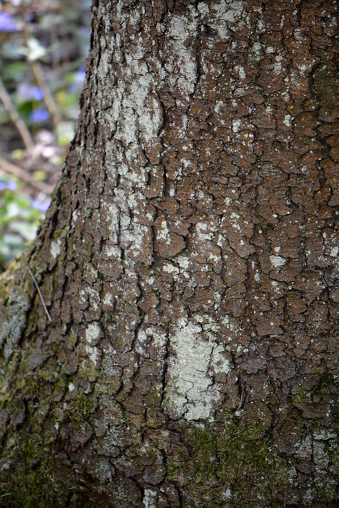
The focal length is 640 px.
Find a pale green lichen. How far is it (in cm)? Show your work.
Location: (193, 374)
Opposite edges: (191, 419), (195, 325)
Size in pixels = sqrt((195 - 191)^2 + (419 - 325)^2) = 94 px
Real size: about 11.0 cm
Distance from the camera = focal length * real size / size in pixels = 640 * 11.0 / 94 = 74.9 cm
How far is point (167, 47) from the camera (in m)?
0.715
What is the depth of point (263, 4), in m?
0.691
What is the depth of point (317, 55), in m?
0.695
